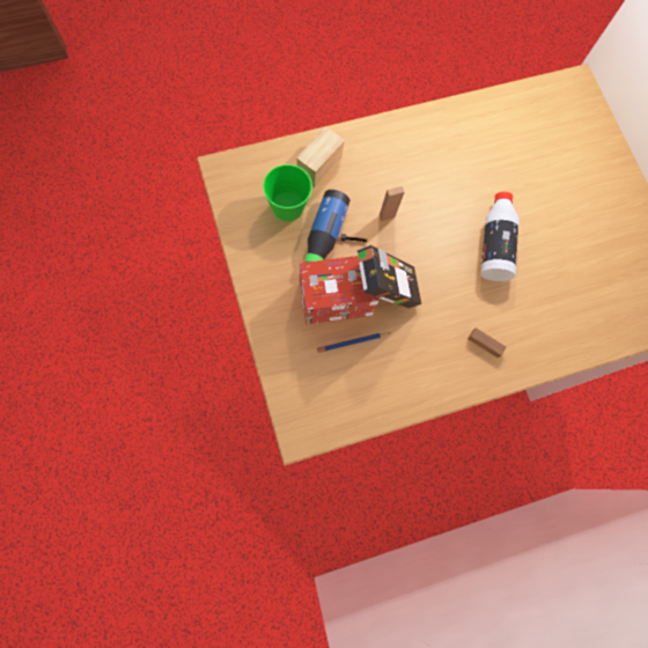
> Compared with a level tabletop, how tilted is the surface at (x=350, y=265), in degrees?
0
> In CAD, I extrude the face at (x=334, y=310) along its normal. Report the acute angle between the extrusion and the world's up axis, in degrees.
89
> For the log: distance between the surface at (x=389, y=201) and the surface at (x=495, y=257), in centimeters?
19.3
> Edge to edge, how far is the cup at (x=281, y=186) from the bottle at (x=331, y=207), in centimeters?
2.1
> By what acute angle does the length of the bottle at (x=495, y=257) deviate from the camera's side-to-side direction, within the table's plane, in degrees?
81
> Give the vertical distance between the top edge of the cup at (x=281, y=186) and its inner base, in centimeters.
6.7
